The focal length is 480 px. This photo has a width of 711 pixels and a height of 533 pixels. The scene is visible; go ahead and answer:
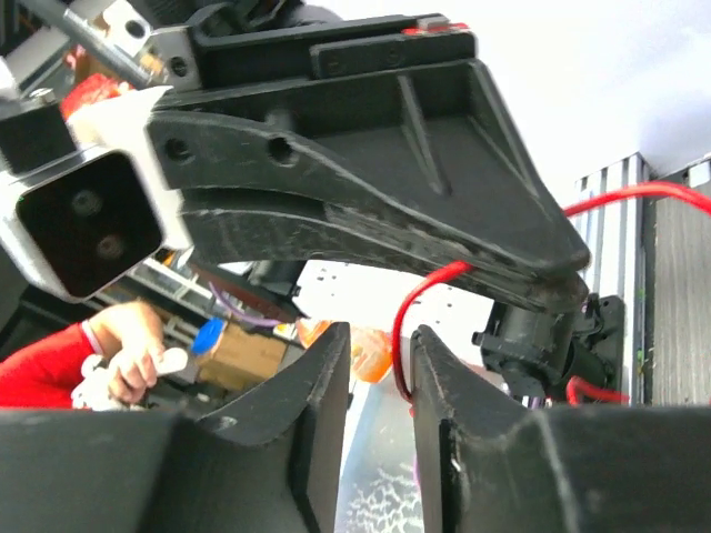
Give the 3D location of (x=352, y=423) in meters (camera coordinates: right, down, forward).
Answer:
(-0.003, 0.263, 0.801)

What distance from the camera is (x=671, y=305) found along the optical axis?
438 millimetres

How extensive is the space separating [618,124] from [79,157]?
59.0cm

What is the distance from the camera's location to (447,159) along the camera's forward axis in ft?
0.41

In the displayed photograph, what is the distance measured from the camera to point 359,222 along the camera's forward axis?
127mm

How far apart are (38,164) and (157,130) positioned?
0.04 meters

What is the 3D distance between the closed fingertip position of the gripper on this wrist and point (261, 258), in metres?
0.04

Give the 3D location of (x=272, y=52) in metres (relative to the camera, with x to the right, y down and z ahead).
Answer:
(-0.025, -0.064, 0.146)

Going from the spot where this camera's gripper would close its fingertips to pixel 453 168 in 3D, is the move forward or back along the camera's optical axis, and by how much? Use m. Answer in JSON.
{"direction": "back", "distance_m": 0.027}

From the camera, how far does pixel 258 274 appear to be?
0.48 meters

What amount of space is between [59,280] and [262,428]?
0.396 ft

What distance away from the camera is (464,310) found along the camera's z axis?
418mm

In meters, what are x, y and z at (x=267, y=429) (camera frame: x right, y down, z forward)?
(-0.012, 0.023, 0.067)

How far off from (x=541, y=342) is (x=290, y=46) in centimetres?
31.7

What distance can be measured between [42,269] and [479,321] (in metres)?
0.33

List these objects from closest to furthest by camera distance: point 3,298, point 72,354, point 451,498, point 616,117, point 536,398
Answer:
point 451,498, point 536,398, point 616,117, point 72,354, point 3,298

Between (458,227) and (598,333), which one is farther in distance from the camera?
(598,333)

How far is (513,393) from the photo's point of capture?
0.41 m

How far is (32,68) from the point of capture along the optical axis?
3.97m

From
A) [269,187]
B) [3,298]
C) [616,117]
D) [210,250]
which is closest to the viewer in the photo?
[269,187]

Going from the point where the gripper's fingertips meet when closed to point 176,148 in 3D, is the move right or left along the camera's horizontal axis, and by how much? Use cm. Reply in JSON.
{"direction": "left", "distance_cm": 5.7}

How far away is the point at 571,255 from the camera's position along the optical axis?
3.67 inches

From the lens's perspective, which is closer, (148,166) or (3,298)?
(148,166)

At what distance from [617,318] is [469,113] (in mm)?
414

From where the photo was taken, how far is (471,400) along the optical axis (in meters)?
0.08

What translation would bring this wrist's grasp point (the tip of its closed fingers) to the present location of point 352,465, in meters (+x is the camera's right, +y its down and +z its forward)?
(-0.010, 0.286, 0.584)
